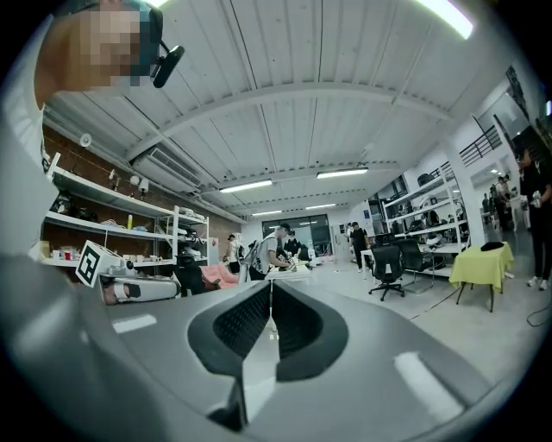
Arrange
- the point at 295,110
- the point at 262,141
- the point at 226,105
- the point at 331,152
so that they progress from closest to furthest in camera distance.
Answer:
the point at 226,105 < the point at 295,110 < the point at 262,141 < the point at 331,152

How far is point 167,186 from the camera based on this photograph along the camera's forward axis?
245.5 centimetres

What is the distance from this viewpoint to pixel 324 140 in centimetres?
217.5

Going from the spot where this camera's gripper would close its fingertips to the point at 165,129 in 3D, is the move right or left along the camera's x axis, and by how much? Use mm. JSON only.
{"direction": "left", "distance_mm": 1549}

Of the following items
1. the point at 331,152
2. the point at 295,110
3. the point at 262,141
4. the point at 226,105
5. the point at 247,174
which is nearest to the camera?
the point at 226,105

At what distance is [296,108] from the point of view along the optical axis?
1535 millimetres

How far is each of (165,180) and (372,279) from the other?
5478 millimetres

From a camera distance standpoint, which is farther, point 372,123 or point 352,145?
point 352,145

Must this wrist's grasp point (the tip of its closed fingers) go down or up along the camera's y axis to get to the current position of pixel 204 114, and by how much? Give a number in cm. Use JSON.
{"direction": "up", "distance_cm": 131.4}

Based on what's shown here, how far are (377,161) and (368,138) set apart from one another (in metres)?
1.126

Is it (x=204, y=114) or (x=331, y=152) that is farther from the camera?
(x=331, y=152)

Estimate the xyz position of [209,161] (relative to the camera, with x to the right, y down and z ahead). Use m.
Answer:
(-1.355, -1.176, 2.426)

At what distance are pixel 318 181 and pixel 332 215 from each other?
1.948 meters

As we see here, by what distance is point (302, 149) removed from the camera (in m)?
2.423

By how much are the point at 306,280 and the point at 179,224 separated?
121.19 inches

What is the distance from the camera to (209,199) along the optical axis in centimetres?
420.3

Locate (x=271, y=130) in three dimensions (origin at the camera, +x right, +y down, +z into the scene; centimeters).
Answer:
(-5.5, -143.0, 192.2)

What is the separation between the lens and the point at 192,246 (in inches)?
113.22

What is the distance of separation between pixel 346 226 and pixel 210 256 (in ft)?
16.529

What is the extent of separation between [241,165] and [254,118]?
1197 mm

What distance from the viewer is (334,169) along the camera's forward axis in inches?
120.75

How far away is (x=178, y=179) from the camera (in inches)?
91.90

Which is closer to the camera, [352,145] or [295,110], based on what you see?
[295,110]

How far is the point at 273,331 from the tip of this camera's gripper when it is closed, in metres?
2.084

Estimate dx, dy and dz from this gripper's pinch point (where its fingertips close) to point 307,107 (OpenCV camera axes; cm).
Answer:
(47.7, -163.0, 141.1)

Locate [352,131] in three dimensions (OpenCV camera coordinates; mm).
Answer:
(1419, -1573, 1930)

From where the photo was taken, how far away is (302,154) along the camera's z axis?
8.502ft
